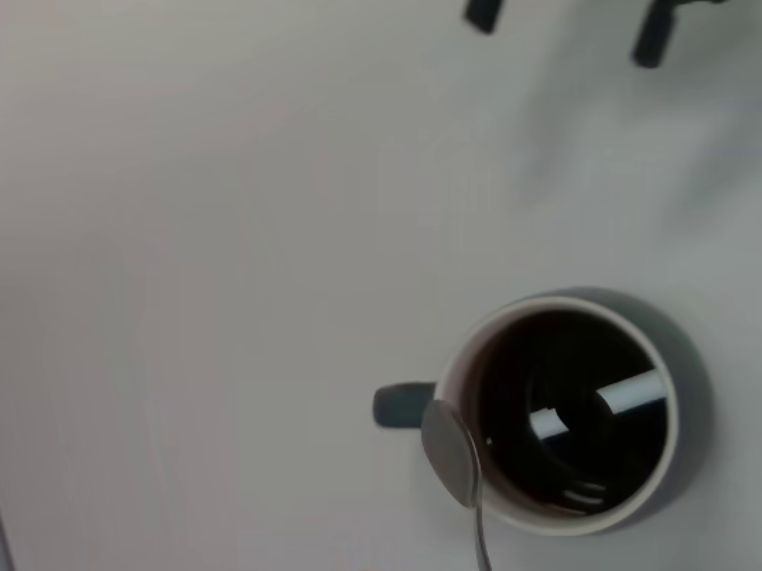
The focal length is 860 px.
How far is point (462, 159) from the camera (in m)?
0.389
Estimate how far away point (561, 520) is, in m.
0.294
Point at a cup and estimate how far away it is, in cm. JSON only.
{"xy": [580, 392], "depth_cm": 35.4}
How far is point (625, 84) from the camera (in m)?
0.359
